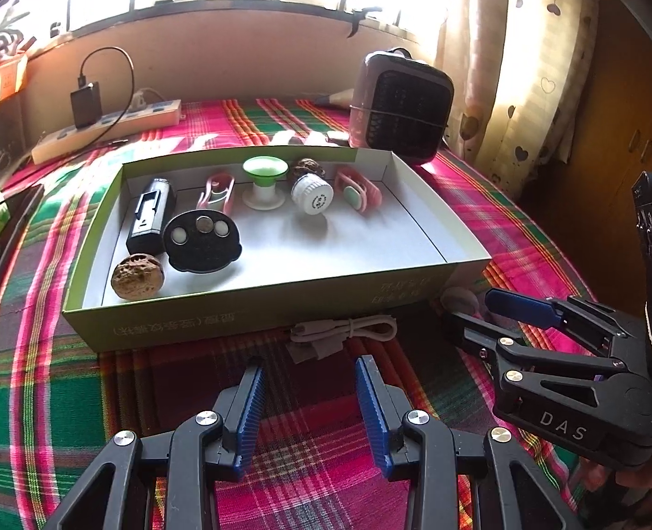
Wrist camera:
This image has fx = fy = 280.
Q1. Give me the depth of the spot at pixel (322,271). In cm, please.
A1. 17.3 centimetres

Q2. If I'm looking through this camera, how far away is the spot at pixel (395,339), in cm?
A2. 15.0 centimetres

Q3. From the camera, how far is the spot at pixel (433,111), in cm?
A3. 27.1 centimetres

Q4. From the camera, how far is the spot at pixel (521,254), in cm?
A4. 25.2 centimetres

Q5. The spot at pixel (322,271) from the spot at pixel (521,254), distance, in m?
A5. 0.227 metres

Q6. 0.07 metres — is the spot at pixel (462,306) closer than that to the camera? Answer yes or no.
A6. no

